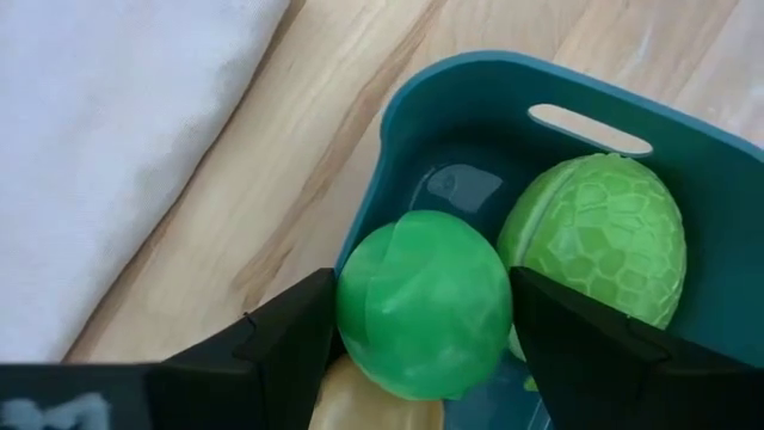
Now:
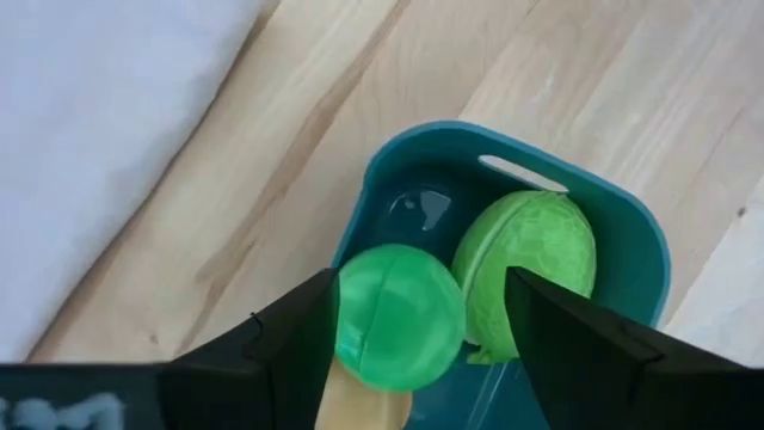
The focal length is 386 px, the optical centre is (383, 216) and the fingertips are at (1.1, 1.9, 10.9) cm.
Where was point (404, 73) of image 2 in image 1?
[461, 45]
